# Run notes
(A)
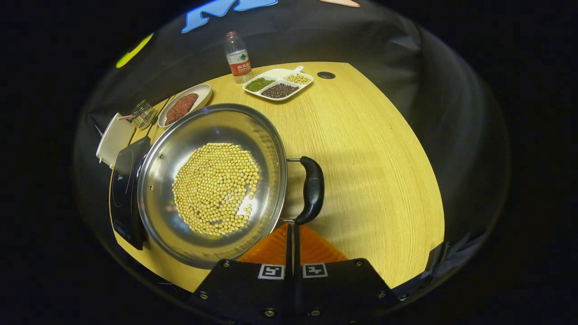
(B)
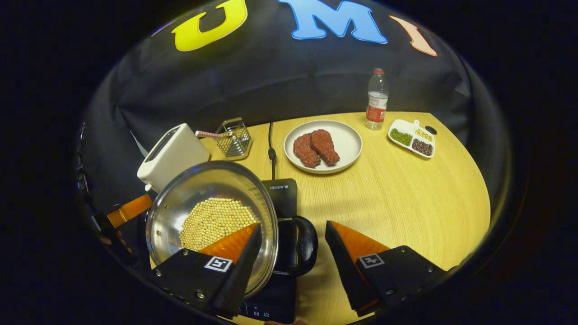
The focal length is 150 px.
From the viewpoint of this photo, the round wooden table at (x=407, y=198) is 22cm away.
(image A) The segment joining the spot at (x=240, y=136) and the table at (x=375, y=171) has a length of 23cm.
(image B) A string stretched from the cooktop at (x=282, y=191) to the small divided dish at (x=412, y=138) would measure 41cm.
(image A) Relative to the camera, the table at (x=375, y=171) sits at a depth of 20cm.
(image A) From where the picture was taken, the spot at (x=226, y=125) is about 23cm away.
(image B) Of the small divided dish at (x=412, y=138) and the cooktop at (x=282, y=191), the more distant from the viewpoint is the small divided dish.
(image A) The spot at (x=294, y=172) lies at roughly 22cm from the camera.
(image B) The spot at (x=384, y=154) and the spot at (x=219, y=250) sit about 40cm from each other.
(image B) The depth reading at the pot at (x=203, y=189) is 25cm.
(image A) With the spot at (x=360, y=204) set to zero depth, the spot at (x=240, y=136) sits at 4cm.
